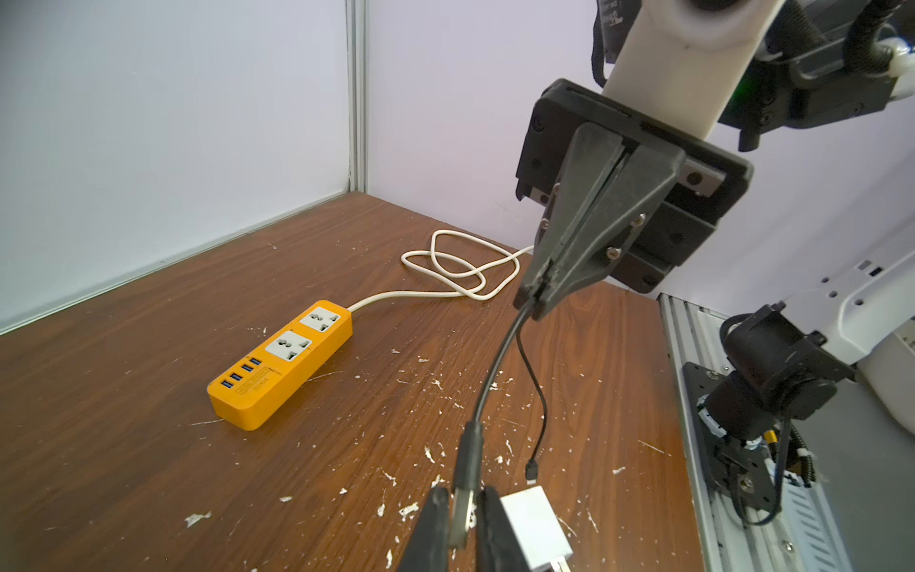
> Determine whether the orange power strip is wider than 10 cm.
no
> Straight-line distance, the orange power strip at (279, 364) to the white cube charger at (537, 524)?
approx. 27.5 cm
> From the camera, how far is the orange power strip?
approx. 32.3 cm
